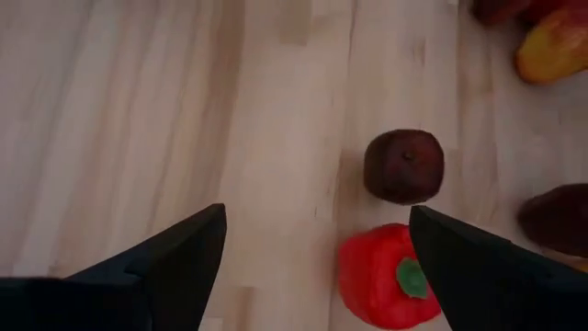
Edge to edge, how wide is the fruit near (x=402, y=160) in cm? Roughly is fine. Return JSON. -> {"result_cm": 6}
